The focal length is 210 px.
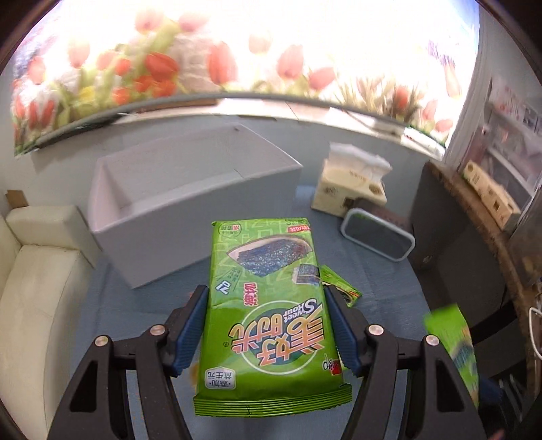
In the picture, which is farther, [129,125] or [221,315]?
[129,125]

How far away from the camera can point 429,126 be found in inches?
18.11

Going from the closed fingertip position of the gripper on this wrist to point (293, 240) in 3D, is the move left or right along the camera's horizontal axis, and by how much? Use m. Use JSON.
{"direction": "right", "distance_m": 0.019}

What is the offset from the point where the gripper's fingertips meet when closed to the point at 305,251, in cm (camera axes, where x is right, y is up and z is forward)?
(2.7, 2.2, 1.5)

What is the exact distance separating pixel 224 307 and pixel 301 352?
5.1 centimetres

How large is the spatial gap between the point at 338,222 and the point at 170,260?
12.29 inches

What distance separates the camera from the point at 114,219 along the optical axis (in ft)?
0.905

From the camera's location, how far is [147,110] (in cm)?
40.9

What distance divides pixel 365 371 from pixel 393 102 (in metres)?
0.622

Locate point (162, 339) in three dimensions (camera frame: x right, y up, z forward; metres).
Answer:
(-0.043, -0.044, 0.070)

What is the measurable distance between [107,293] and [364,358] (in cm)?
33.4

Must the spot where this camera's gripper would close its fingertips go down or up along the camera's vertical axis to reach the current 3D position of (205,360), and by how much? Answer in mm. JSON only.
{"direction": "down", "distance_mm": 35}

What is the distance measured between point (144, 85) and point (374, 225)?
0.541 meters

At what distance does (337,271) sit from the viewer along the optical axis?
0.321m

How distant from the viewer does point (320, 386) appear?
85 millimetres

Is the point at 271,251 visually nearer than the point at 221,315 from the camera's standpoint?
No

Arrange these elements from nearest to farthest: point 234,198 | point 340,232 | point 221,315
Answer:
point 221,315
point 234,198
point 340,232

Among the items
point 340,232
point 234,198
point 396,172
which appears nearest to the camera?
point 234,198

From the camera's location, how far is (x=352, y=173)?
36.9cm

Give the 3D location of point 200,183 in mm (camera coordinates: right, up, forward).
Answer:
(-148, 109, 428)

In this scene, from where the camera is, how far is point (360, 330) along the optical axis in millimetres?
84

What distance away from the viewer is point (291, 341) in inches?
4.00

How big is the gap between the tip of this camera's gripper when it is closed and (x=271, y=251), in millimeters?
28

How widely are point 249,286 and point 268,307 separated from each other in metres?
0.019

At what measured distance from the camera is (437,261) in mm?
1026

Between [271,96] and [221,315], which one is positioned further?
[271,96]

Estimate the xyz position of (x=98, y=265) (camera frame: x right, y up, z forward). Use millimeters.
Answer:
(-290, -53, 266)
